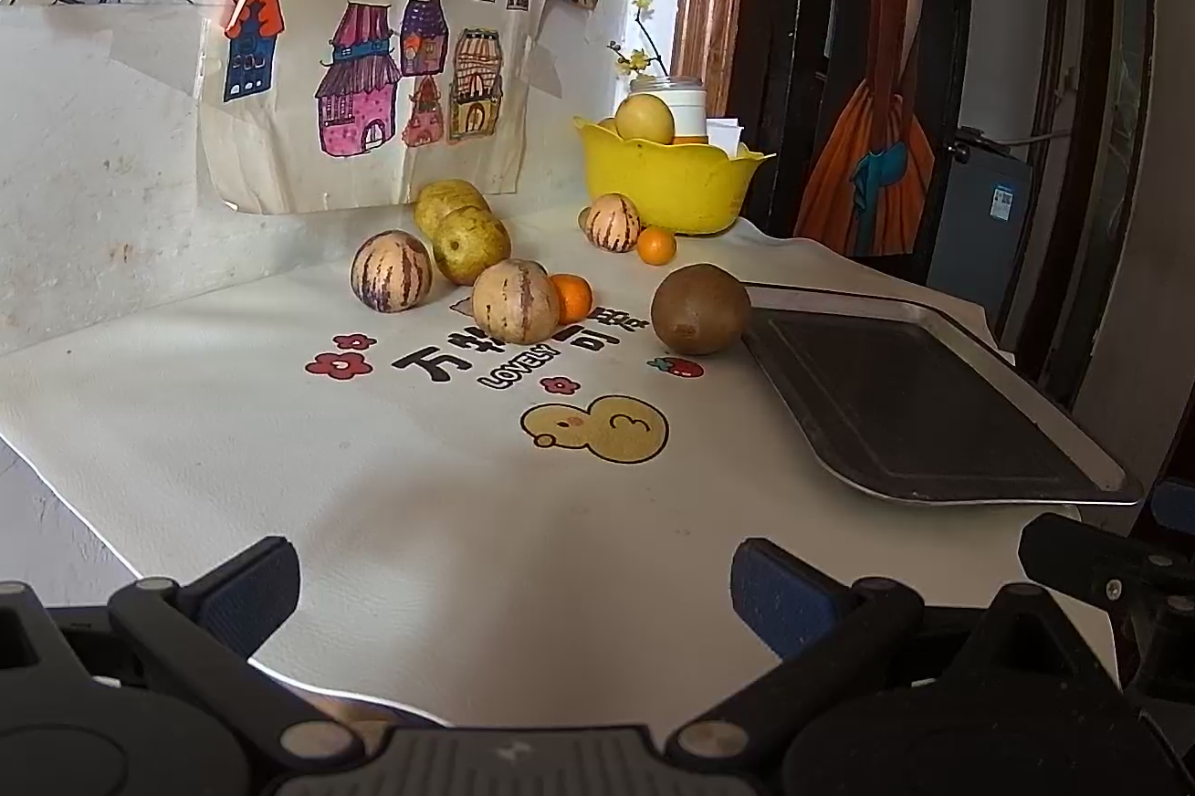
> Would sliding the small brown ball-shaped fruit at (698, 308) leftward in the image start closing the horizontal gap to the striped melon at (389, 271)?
yes
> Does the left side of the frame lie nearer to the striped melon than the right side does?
yes
